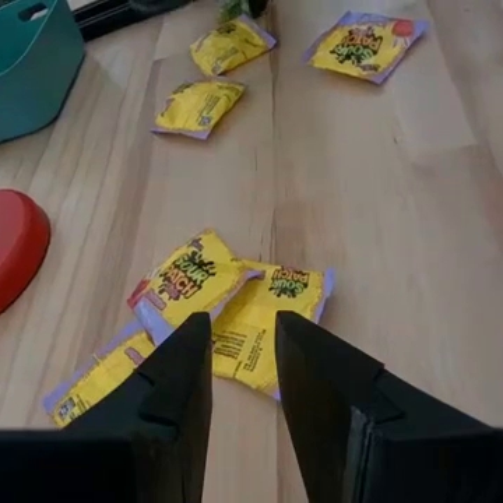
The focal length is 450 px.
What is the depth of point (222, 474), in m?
0.232
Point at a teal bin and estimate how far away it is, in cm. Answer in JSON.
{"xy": [7, 102], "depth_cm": 49.1}
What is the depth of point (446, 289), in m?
0.243
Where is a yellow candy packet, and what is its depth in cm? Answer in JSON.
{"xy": [238, 41], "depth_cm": 45.7}
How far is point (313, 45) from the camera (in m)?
0.399
